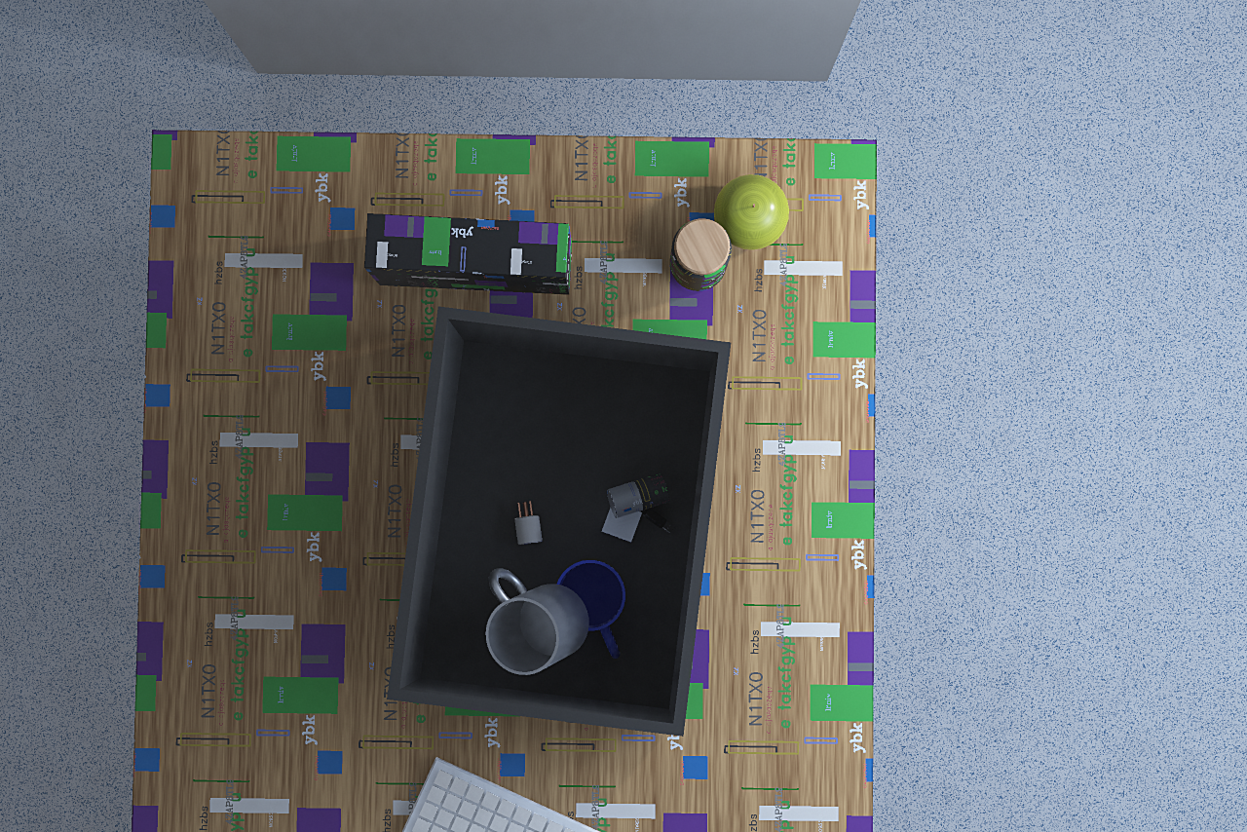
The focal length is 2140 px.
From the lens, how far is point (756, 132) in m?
3.146

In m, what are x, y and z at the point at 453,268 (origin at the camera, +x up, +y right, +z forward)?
(0.155, -0.179, 2.257)

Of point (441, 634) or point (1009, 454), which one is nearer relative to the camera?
point (441, 634)

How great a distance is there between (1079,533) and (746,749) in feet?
3.043

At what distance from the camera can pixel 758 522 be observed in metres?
2.383

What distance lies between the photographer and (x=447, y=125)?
10.324ft

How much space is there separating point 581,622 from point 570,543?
16.0 cm

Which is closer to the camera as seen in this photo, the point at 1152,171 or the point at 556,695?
the point at 556,695

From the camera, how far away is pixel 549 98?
10.332 ft

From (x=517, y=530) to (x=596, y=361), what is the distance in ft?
0.687

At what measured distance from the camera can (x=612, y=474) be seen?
2.384 metres

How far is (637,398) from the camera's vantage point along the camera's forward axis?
2390 millimetres

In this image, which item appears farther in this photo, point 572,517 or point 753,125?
point 753,125

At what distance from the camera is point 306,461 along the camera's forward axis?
2.389m

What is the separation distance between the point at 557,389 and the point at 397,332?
19.0cm

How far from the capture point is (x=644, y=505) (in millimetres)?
2324

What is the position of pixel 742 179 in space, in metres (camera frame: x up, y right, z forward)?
(0.259, 0.131, 2.347)
